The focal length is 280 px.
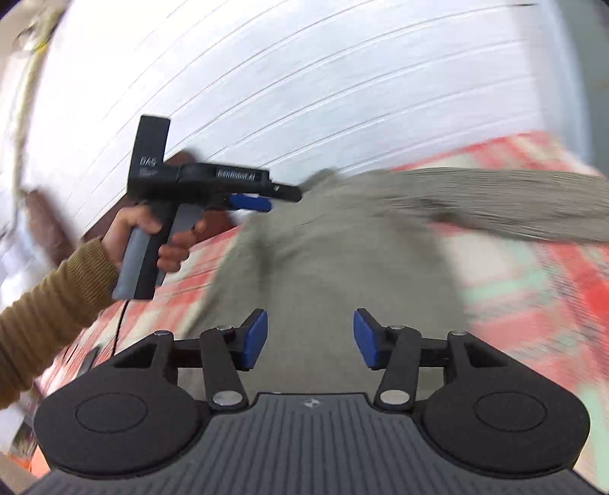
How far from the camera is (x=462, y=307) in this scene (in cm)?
22.6

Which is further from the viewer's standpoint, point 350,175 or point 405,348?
point 350,175

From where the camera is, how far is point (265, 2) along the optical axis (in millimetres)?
404

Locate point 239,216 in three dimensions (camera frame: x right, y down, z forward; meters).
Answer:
(-0.182, -0.074, 0.722)

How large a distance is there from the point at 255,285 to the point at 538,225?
39.3cm

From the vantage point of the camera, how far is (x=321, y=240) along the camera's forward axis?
43.8 cm

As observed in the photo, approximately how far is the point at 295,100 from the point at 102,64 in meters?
0.599

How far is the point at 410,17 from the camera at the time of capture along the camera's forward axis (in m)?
0.372

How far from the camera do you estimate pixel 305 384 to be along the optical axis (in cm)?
24.3

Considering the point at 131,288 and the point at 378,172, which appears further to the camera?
the point at 378,172

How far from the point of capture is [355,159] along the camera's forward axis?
0.570 metres

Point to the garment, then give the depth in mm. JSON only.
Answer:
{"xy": [342, 266], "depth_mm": 359}

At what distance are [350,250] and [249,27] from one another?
1.587 feet

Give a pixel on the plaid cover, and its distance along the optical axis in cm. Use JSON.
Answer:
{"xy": [533, 297], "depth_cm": 19.1}

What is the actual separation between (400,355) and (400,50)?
538mm

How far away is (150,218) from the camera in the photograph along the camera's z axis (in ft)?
0.766

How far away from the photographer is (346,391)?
0.710ft

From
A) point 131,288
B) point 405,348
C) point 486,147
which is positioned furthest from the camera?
point 486,147

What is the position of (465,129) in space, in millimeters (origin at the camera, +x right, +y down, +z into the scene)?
(307, -229, 472)
